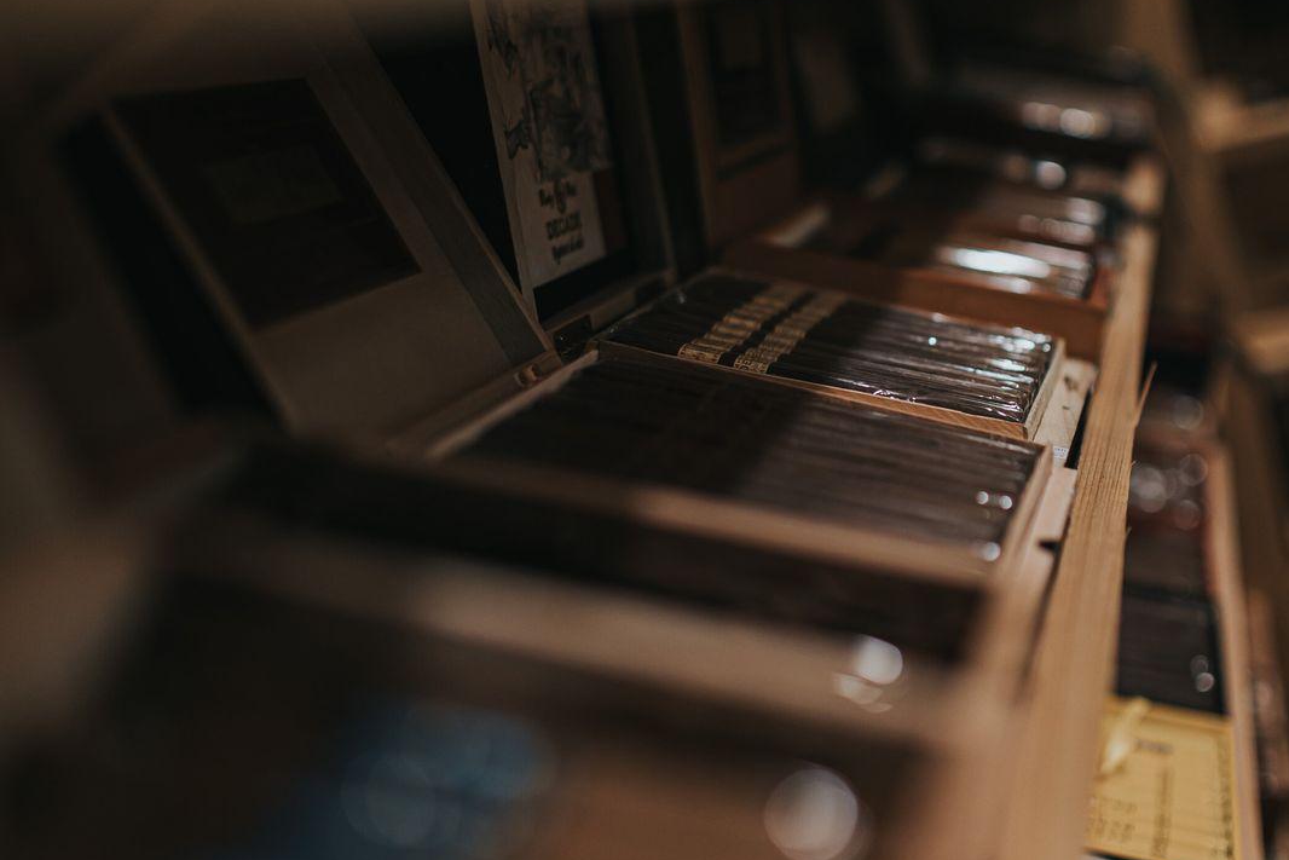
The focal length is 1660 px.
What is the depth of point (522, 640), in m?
0.396
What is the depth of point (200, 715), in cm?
38.7
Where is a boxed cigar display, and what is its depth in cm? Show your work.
Pixel: (623, 550)
Opposite edges: (240, 467), (984, 621)
Apparent size = sqrt((984 - 240)**2 + (621 - 467)**2) = 760 px
Actual size ~ 21.0 cm
Depth = focal length * actual size / apparent size = 1660 * 21.0 / 760 = 45.9 cm
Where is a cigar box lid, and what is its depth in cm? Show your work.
Pixel: (290, 224)
Opposite edges: (110, 61), (477, 391)
Apparent size = sqrt((477 - 110)**2 + (391 - 61)**2) = 494 px
Actual size ~ 16.9 cm
Depth = focal length * actual size / apparent size = 1660 * 16.9 / 494 = 56.8 cm
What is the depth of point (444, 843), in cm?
37.7
